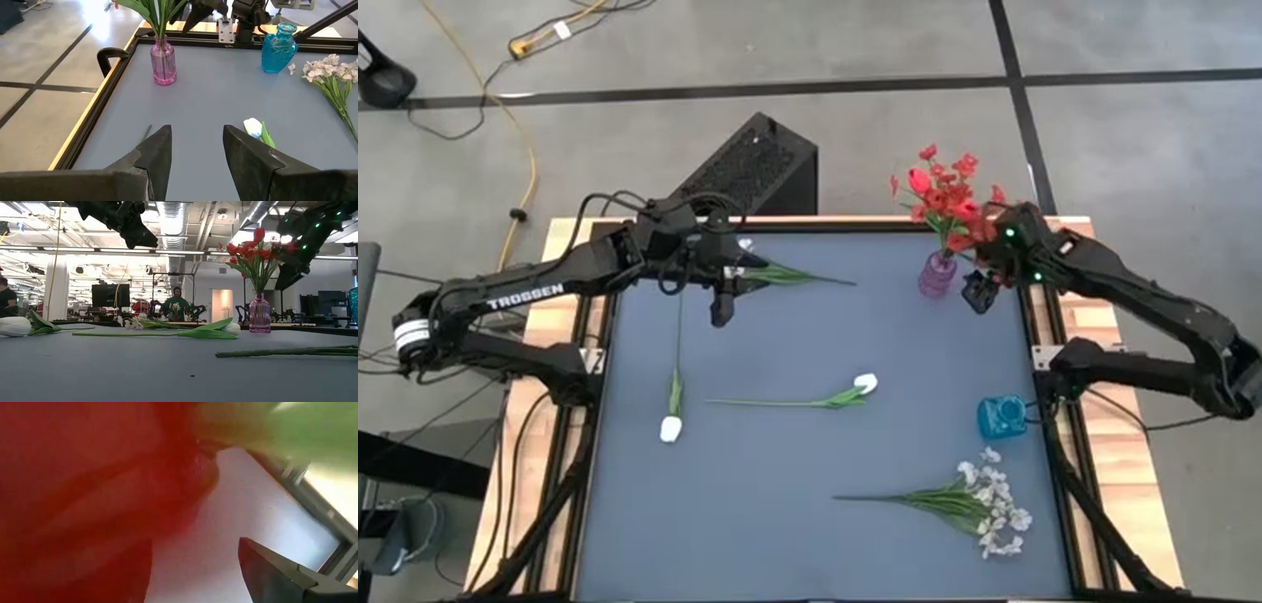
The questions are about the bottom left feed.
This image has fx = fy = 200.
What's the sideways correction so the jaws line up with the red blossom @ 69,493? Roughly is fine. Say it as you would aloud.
One hundred thirty-six millimetres left
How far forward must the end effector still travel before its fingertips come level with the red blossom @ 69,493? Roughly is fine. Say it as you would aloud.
One hundred twenty-nine millimetres
